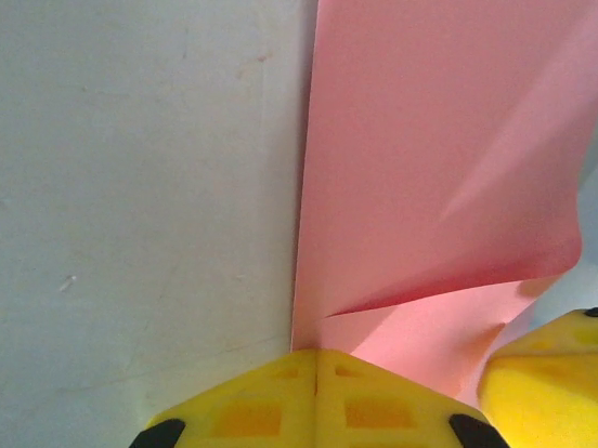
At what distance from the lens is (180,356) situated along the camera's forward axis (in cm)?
7.5

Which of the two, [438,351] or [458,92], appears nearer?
[458,92]

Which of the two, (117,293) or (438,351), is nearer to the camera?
(117,293)

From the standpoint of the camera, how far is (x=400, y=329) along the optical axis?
4.12 inches

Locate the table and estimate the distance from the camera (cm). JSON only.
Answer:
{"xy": [125, 171], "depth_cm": 5.8}

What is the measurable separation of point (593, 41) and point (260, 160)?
0.092 m

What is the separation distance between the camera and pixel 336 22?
6.4 cm

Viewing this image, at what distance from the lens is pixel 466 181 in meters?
0.097

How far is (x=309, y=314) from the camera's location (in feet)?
0.283

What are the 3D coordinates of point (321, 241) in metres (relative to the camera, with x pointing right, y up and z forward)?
(0.004, -0.003, 0.080)

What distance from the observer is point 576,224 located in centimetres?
13.6

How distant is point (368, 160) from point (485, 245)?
0.170 ft

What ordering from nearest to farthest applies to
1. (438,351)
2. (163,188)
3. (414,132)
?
(163,188)
(414,132)
(438,351)

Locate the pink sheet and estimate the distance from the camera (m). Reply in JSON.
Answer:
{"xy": [439, 149], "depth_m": 0.087}

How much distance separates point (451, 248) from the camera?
10.3 centimetres

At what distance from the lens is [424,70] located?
3.01 inches

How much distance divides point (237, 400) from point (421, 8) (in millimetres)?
73

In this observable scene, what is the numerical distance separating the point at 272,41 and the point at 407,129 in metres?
0.032

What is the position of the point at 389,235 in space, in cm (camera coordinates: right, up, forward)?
(1.9, -0.2, 8.9)
